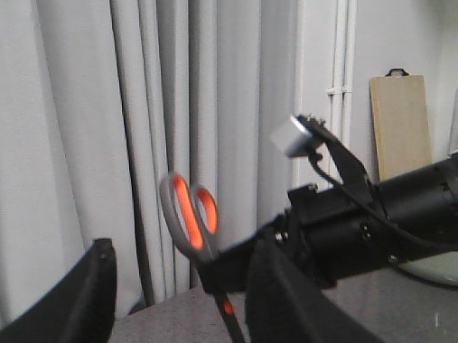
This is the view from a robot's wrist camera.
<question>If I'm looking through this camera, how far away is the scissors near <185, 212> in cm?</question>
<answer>approx. 34.5cm</answer>
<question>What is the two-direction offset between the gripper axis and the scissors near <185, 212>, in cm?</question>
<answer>0.5cm right, 9.9cm down</answer>
